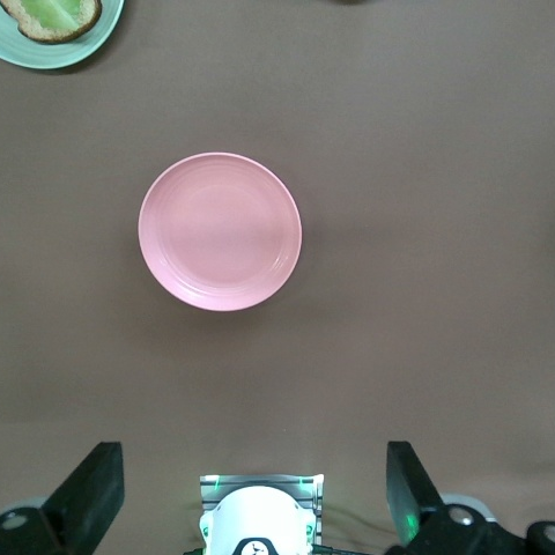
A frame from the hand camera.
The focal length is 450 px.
Q: Lateral offset, tool tip to the plate seen at (220, 224) in centimetres? Reply in plain English.
A: Roughly 7.2 centimetres to the left for the plate seen at (220, 224).
Q: How far is it, along the gripper's heading, from the fingertips to the plate seen at (220, 224) in centimetres? Tell me briefly.
A: About 41.4 centimetres along the axis.
Q: What's the vertical misalignment between the gripper heading and the plate seen at (220, 224), seen in the wrist cam in centimetres? Tell me briefly.
A: Should be 9.9 centimetres up.
